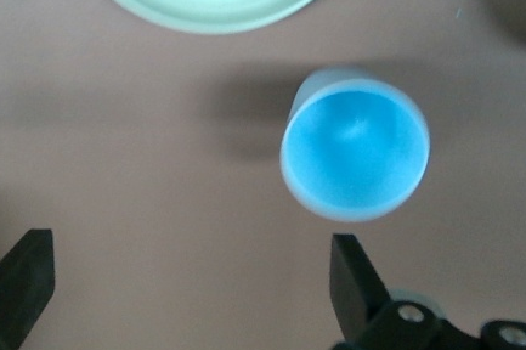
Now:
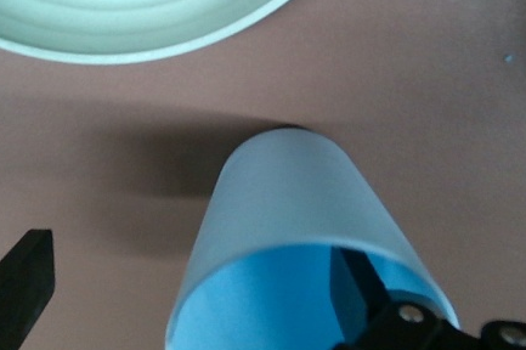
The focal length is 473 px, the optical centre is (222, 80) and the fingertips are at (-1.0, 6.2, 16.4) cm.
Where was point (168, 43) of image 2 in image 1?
[262, 17]
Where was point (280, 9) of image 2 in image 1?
out of view
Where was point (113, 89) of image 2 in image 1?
[231, 49]
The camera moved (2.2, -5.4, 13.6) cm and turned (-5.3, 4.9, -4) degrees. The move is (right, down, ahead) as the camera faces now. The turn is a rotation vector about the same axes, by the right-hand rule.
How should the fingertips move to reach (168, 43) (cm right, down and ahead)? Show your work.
In image 1: (262, 17)
Lens distortion: small
Without the rotation = (262, 17) rotated by (5.3, -4.9, 4) degrees = (228, -26)
Shift in y = -26 - 43 = -69 px
Pixels from centre = -26 - 80 = -106 px
Depth = (focal length * move down - pixels from centre * move ahead) / shift = (473 * (-5.4) - (-106) * 13.6) / (-69) = (-2554.2 - (-1441.6)) / (-69) = -1112.6 / (-69) = 16.1 cm
Right of the camera = (x - centre x) * depth / focal length = (168 - 222) * 16.1 / 473 = -1.8 cm
Down from the camera = (y - centre y) * depth / focal length = (43 - 80) * 16.1 / 473 = -1.3 cm
Offset = (right, down, depth) - fingertips = (-1.8, -1.3, 16.1) - (-1.0, 6.2, 16.4) = (-0.8, -7.5, -0.3) cm
Would the fingertips close on that exact spot? no
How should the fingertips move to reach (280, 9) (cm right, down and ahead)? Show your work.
In image 1: out of view, so can't triangulate
Depth by eye ~ 17.4 cm
Right of the camera = (x - centre x) * depth / focal length = (280 - 222) * 17.4 / 473 = 2.1 cm
Down from the camera = (y - centre y) * depth / focal length = (9 - 80) * 17.4 / 473 = -2.6 cm
Offset = (right, down, depth) - fingertips = (2.1, -2.6, 17.4) - (-1.0, 6.2, 16.4) = (3.1, -8.8, 1.0) cm
Would the fingertips close on that exact spot? no
